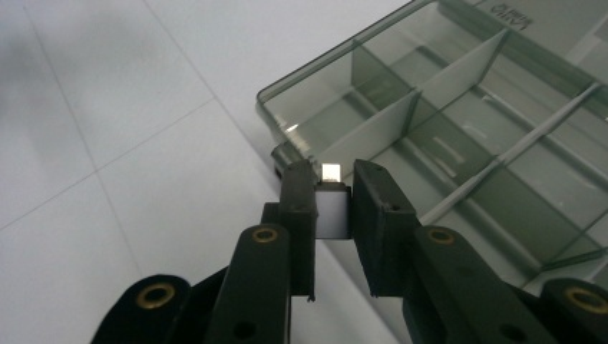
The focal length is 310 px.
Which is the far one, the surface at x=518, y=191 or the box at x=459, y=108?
the box at x=459, y=108
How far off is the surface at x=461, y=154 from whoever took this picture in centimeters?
14.8cm
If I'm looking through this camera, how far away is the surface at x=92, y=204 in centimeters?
19.3cm
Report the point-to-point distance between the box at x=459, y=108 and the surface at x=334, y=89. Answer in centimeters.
7.7cm
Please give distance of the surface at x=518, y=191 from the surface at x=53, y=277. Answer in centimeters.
24.2cm
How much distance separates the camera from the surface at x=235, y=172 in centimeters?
19.0cm
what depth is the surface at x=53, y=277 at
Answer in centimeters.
17.6cm
